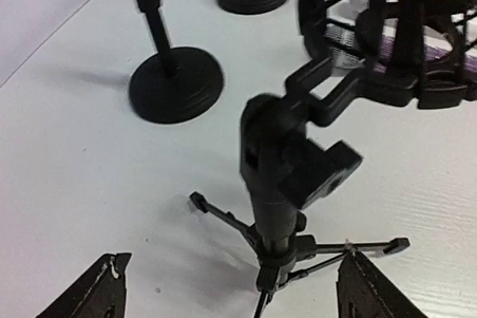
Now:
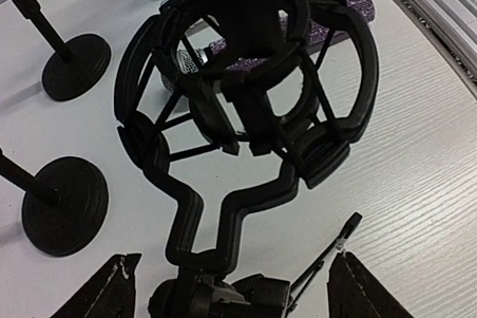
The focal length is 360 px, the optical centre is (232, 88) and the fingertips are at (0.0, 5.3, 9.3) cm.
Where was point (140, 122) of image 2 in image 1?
out of view
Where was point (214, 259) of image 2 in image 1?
[319, 102]
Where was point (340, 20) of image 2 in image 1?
out of view
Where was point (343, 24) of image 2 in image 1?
out of view
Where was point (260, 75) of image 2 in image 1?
out of view
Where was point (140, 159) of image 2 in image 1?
[304, 19]
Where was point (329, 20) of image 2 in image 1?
out of view
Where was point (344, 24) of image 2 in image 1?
out of view
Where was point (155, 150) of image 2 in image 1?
[319, 18]
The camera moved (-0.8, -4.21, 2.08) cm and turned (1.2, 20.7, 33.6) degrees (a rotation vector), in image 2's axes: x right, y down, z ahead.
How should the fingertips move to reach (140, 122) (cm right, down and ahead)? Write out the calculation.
In image 1: out of view, so can't triangulate
Depth ≈ 12.3 cm
Right of the camera = (x - centre x) × depth / focal length = (140 - 232) × 12.3 / 360 = -3.1 cm
Down from the camera = (y - centre y) × depth / focal length = (122 - 88) × 12.3 / 360 = 1.2 cm
From the fingertips = (right, down, depth) - fingertips = (-3.1, 1.2, 12.3) - (0.0, 5.3, 9.3) = (-3.1, -4.1, 3.0) cm
Would the fingertips close on that exact spot? no
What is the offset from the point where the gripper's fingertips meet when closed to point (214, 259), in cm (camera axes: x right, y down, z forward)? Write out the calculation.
In image 1: (319, 102)
Lens distortion: too large to triangulate
Depth ≈ 9.4 cm
Right of the camera ≈ -0.5 cm
Down from the camera ≈ 4.8 cm
From the fingertips = (right, down, depth) - fingertips = (-0.5, 4.8, 9.4) - (0.0, 5.3, 9.3) = (-0.5, -0.5, 0.1) cm
Would the fingertips close on that exact spot? yes
